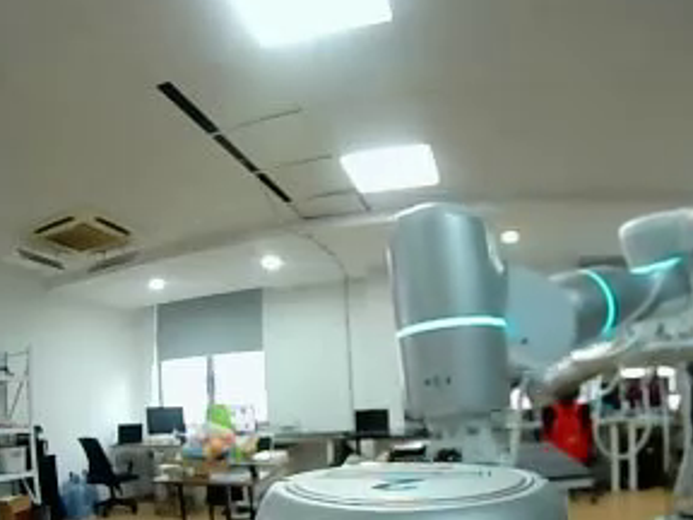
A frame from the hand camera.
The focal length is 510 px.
Quick one: depth of point 107,347? Roughly is fine.
Answer:
5.4 m.
Which sits in front relative to the camera, point 46,439 or point 607,511?
Answer:
Point 607,511.
Give me the range from the camera to point 253,258. Roughly is fine.
Answer:
5.0 m.
Given 7 m, is point 576,123 nearer the camera than that? Yes or no?
Answer:
Yes.
Give me the range from the camera to point 256,75. Roughly is fine.
Answer:
2.5 m.
Say the depth of point 564,71. Roughly is fine.
Answer:
2.4 m.
Tell me how far it is between point 253,258 and point 107,347. Roughly is fine.
Answer:
2.1 m.
